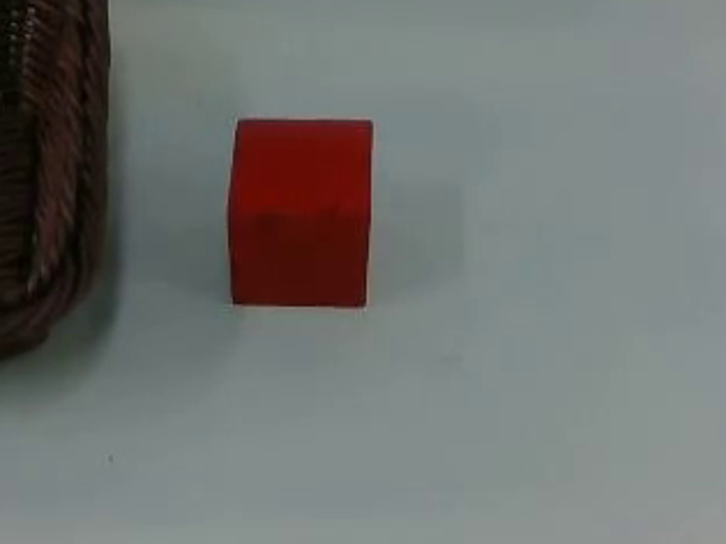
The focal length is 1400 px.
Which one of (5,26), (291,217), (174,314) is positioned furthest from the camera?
(5,26)

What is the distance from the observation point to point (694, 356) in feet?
1.63

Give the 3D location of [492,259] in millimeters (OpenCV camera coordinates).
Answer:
(48, -5, 528)

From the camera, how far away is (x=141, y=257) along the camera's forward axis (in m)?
0.53

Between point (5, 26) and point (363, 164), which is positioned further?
point (5, 26)

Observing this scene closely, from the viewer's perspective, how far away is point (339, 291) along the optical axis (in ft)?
1.65

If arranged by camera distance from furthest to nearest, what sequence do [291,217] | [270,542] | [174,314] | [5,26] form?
[5,26], [174,314], [291,217], [270,542]

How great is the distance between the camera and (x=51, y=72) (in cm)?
53.4

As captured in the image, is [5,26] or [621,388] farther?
[5,26]

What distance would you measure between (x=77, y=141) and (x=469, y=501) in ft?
0.58

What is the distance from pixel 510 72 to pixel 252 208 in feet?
0.58

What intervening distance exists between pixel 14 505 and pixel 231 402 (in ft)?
0.27

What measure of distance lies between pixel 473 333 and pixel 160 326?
0.11 meters

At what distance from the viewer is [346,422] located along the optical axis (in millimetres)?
474

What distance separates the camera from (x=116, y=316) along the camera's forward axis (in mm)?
504

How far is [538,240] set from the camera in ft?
1.75

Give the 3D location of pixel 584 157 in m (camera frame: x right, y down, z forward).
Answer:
(0.087, -0.045, 0.567)

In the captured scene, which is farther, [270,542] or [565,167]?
[565,167]

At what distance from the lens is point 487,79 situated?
59.9cm

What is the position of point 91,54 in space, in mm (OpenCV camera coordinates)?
(-98, -79, 507)

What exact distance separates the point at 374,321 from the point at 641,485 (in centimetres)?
11.0

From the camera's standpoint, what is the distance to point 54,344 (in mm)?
494

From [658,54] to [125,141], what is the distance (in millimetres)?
229
